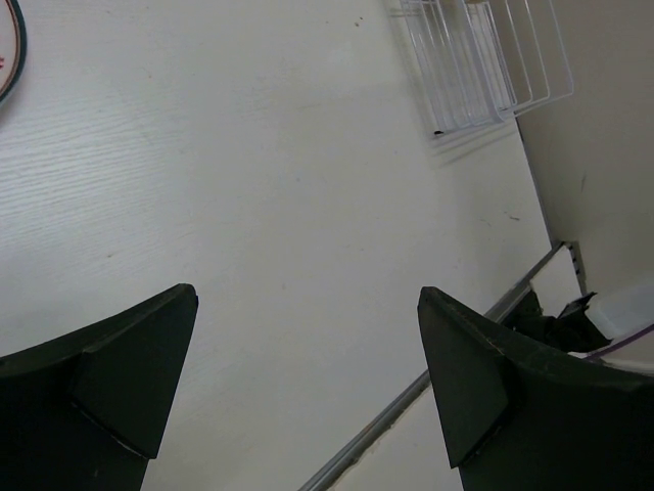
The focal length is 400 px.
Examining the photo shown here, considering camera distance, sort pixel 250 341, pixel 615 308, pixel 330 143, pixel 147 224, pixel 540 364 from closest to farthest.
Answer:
pixel 540 364 < pixel 147 224 < pixel 250 341 < pixel 330 143 < pixel 615 308

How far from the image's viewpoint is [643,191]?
2.531 feet

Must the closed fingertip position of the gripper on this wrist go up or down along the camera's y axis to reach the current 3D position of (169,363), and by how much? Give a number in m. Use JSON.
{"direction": "down", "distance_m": 0.019}

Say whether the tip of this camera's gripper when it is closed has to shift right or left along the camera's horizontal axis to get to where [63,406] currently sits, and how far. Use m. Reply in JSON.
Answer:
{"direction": "left", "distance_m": 0.043}

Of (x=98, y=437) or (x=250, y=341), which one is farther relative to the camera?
(x=250, y=341)

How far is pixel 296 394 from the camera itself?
1.408 ft

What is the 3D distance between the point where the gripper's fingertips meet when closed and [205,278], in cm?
25.4

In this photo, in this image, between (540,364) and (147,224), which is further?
(147,224)

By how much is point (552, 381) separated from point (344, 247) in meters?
0.428

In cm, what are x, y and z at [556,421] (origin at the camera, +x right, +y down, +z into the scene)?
(3.7, 2.7, 6.2)

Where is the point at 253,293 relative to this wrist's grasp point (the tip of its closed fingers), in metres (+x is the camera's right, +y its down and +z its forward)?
(-0.061, 0.028, 0.260)

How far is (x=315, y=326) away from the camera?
1.484ft

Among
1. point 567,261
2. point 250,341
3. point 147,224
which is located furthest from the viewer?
point 567,261

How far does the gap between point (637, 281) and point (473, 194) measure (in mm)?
260

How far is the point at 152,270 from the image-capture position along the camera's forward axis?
1.156 feet

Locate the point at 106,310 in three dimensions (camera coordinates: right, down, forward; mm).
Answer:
(-174, 50, 327)

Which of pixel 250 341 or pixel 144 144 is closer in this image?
pixel 144 144

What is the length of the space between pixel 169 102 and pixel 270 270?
7.49 inches

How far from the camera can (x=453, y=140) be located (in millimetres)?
660

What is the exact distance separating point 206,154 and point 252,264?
0.118 m

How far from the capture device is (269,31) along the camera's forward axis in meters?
0.456

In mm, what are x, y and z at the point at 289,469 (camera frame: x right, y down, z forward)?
(-31, 228, 415)

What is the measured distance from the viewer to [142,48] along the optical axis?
1.203ft

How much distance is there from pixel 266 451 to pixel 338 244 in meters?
0.237

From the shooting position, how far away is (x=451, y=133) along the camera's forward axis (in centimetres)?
65.8

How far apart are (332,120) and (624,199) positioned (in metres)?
0.673

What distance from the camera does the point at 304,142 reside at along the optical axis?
47.0 cm
